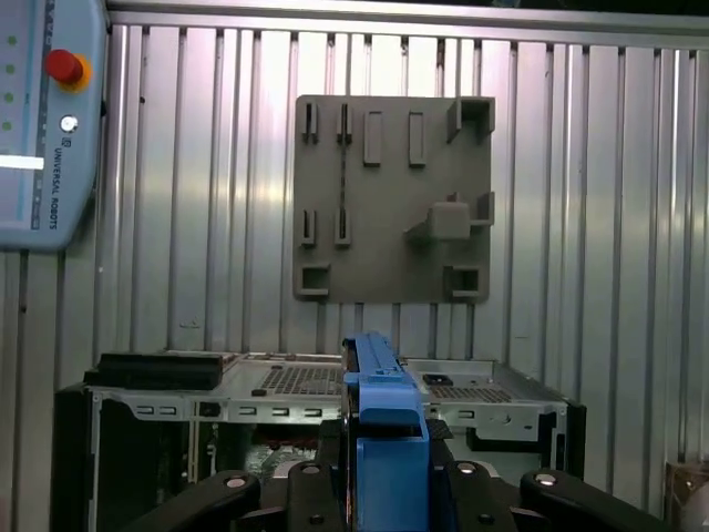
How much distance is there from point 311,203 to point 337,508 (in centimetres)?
39.1

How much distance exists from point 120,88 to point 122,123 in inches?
1.50

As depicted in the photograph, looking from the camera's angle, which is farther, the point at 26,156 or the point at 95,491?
the point at 26,156

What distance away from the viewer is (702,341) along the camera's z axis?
1.568 ft

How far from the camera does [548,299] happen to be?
1.559 ft

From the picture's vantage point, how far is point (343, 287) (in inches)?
18.22

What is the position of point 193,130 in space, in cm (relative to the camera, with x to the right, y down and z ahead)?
(-17.0, -15.1, 47.0)

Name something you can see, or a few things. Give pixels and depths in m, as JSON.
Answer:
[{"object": "blue bracket", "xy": [382, 388], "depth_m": 0.136}]

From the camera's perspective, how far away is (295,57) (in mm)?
476

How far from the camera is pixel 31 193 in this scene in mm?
432

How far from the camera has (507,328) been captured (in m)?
0.474

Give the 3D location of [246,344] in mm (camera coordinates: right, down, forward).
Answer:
(-112, 78, 469)

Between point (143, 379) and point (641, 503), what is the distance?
1.722ft

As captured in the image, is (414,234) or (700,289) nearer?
(414,234)

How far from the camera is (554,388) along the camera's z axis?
47.4cm

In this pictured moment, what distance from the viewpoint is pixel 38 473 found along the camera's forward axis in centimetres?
46.4

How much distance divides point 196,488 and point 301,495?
0.027 m

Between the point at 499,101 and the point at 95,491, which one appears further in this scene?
the point at 499,101
